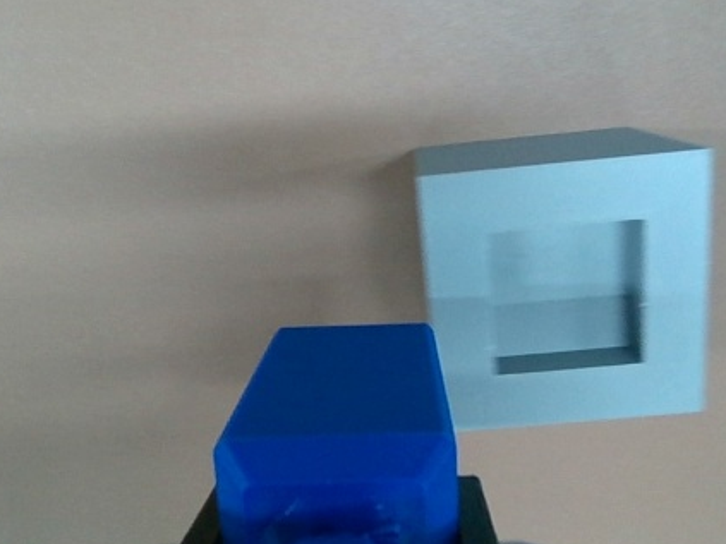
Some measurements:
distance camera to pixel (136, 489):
0.335 m
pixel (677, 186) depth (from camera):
0.198 m
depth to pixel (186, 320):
0.307 m
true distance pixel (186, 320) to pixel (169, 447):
0.067 m
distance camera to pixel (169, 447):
0.326 m
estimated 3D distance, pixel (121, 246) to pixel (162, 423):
0.088 m
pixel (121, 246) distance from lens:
0.299 m
